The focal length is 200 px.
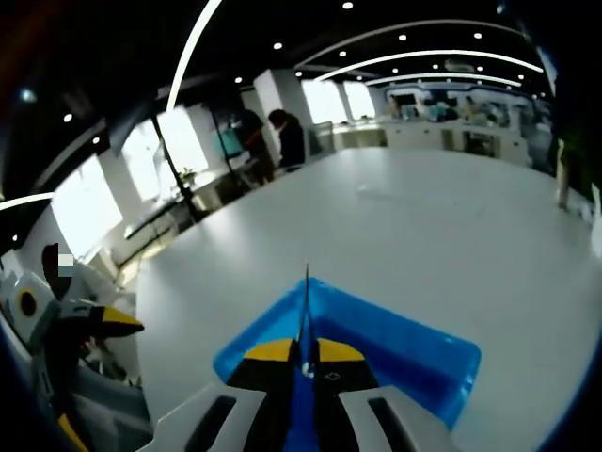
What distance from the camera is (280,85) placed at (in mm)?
2915

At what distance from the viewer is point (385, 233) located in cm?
30.5

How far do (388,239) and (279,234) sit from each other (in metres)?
0.21

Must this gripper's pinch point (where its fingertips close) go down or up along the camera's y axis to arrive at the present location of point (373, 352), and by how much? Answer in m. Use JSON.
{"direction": "down", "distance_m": 0.038}

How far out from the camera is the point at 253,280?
297 mm

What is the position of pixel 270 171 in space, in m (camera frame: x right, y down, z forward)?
(-0.442, -0.939, 2.553)

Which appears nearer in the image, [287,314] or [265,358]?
[265,358]

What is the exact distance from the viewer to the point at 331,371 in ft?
0.22

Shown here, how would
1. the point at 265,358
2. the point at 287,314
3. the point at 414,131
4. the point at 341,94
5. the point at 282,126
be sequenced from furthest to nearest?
1. the point at 341,94
2. the point at 414,131
3. the point at 282,126
4. the point at 287,314
5. the point at 265,358

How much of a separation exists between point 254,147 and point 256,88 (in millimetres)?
2201

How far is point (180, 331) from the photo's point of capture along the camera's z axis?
0.23m

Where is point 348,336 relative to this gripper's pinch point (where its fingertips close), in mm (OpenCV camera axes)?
(40, 30, 48)

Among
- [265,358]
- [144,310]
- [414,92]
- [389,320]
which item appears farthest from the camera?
[414,92]

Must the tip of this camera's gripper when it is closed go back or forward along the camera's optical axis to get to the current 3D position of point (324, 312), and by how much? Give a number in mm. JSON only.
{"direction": "forward", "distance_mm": 69}

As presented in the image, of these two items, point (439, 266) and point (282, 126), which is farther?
point (282, 126)

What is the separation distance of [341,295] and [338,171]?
599mm

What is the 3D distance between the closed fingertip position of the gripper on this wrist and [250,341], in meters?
0.06

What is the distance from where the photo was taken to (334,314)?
18.3cm

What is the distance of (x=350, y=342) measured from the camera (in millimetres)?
168

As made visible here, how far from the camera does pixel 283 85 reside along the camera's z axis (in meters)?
2.95

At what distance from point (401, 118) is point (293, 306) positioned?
17.251 ft

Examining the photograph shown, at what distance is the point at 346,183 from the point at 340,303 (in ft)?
1.48

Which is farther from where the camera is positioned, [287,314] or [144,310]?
[144,310]

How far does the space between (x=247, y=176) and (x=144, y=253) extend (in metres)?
2.63

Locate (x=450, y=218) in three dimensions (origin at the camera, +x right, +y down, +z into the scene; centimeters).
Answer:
(25.9, -4.0, 28.1)

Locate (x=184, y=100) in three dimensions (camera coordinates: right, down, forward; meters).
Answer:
(-2.351, -2.805, 2.689)

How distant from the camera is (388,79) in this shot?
3.74 meters
